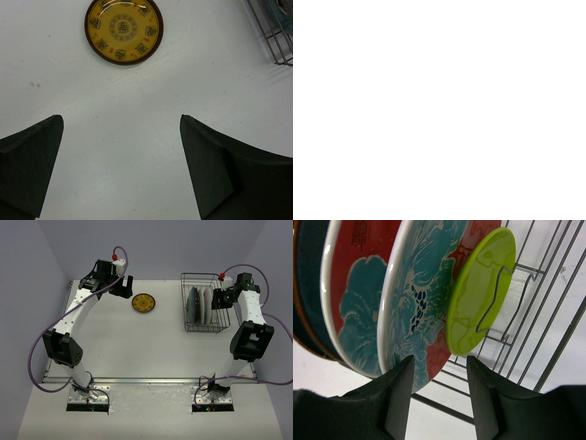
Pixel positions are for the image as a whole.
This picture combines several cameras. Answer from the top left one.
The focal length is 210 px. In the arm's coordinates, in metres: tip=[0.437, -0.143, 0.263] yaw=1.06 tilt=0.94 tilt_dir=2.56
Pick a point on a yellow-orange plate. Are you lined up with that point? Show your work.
Yellow-orange plate: at (123, 26)
Where the gripper would land if it went straight down: (113, 112)
Error right in the picture ≈ 0.019 m
Error up in the picture ≈ 0.167 m
Picture right, in the arm's axes = (cos(yaw), sin(yaw)) = (cos(1.06), sin(1.06)) = (0.489, 0.872)
Picture up, in the arm's axes = (-sin(yaw), cos(yaw)) = (-0.872, 0.489)
Move = error right × picture right + error up × picture up = 0.019 × (0.489, 0.872) + 0.167 × (-0.872, 0.489) = (-0.136, 0.098) m
New position = tip + move = (0.437, -0.143) + (-0.136, 0.098) = (0.301, -0.045) m
Distance to move = √((-0.136)² + 0.098²) = 0.168 m
Lined up (within 0.02 m)? 0.168 ≥ 0.02, so no
